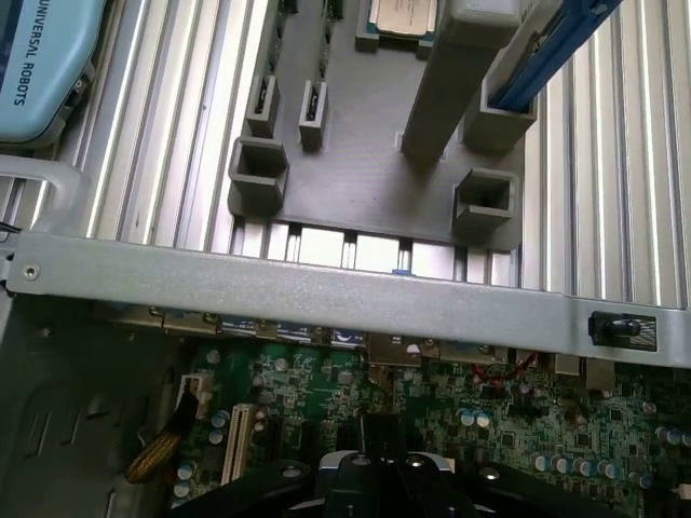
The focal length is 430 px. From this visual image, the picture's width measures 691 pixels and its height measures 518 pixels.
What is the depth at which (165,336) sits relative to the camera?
0.229 metres

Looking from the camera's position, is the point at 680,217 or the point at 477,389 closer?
the point at 477,389

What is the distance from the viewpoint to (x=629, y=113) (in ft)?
1.083

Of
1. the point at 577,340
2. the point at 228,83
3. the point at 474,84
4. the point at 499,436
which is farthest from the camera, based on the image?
the point at 228,83

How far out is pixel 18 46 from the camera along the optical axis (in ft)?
0.915

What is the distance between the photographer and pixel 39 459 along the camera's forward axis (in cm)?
13.9

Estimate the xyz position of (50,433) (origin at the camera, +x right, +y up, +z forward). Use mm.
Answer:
(-100, -58, 143)

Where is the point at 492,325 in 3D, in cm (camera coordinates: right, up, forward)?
(4.1, -1.7, 11.6)

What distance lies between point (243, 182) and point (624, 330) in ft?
0.714

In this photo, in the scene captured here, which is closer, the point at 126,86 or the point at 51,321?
the point at 51,321

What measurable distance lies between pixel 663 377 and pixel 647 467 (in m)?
0.056

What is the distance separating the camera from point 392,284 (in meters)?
0.118

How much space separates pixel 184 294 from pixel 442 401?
0.192 meters

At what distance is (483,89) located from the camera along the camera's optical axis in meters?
0.279

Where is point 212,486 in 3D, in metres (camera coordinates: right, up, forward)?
(-0.077, -0.128, 0.243)

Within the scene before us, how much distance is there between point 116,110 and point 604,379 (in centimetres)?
37.0

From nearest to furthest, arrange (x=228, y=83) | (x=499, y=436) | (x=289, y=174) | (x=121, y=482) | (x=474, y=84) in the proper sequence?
(x=121, y=482) < (x=474, y=84) < (x=499, y=436) < (x=289, y=174) < (x=228, y=83)

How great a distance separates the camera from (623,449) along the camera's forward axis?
0.255m

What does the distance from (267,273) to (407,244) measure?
195mm

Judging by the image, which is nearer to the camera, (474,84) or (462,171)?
(474,84)

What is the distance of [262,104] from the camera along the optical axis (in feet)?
0.956

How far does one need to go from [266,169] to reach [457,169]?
13.7 cm

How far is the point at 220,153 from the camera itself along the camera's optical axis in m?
0.313
